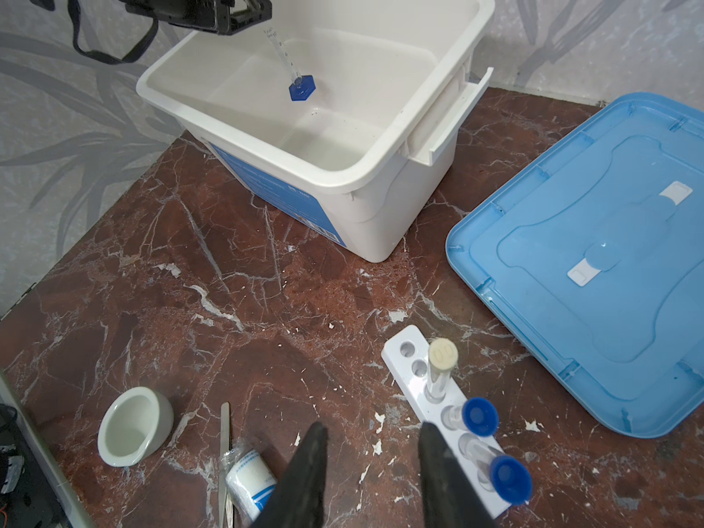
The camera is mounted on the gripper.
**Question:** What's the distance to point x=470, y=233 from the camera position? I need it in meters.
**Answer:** roughly 0.349 m

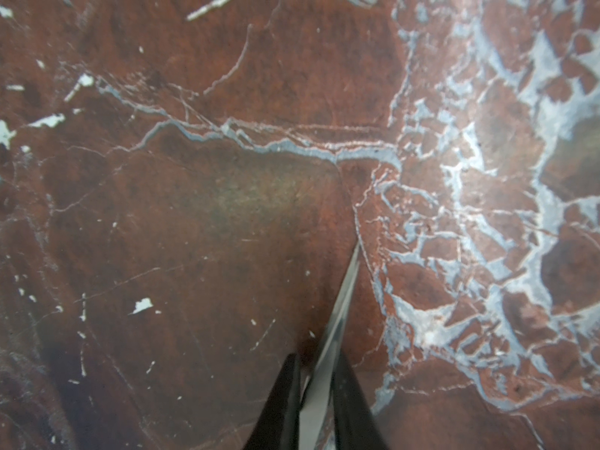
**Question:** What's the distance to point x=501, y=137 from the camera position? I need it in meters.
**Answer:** roughly 0.067 m

